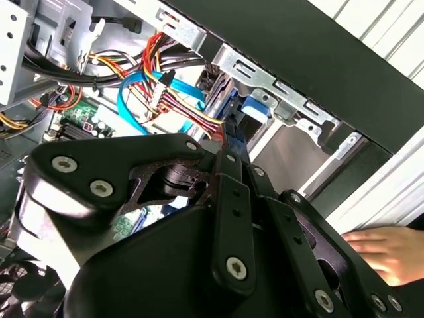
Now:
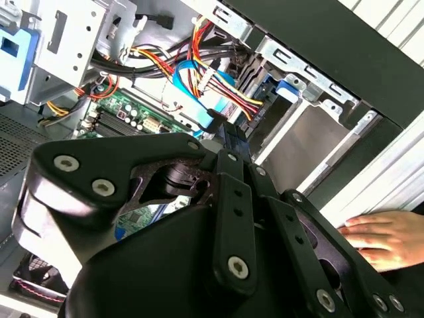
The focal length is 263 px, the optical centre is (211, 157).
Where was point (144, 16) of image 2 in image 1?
[102, 19]
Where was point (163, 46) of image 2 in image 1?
[130, 51]
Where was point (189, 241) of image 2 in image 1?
on the gripper
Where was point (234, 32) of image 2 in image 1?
[184, 40]
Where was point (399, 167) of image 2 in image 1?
[393, 181]
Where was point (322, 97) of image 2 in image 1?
[297, 115]
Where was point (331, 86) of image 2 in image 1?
[306, 104]
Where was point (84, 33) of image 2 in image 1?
[6, 41]
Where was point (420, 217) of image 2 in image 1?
[416, 233]
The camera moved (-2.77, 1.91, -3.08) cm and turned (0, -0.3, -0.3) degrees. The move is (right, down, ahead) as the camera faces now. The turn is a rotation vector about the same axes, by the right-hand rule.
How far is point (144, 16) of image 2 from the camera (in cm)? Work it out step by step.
In image 1: (102, 19)
Lens distortion: small
With the camera's turn undone = (102, 19) rotated by (0, 0.3, 0.3) degrees = (104, 19)
Parallax in x = 104 - 144 = -40 px
Pixels from centre = 104 - 211 = -107 px
Depth = (focal length * move right - pixels from centre * move ahead) / parallax = (263 * (-2.77) - (-107) * (-3.08)) / (-40) = (-728.51 - 329.56) / (-40) = -1058.07 / (-40) = 26.5 cm
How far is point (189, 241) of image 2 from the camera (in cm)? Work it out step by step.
In image 1: it moves with the camera, so can't triangulate
Depth ~ 7.5 cm
